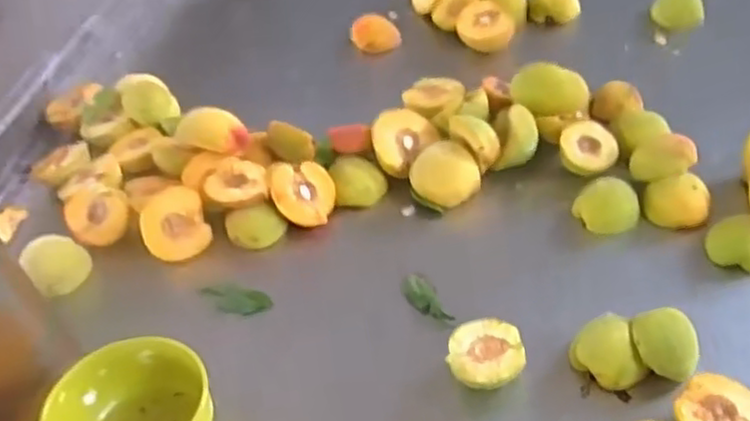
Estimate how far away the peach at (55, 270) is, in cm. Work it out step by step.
Endpoints: (36, 237), (76, 291)
True size ≈ 6.1 cm
Apparent size = √((76 - 36)² + (291 - 237)²) = 67 px
Focal length ≈ 710 px
Distance from the camera = focal length × true size / apparent size = 710 × 6.1 / 67 = 64.6 cm
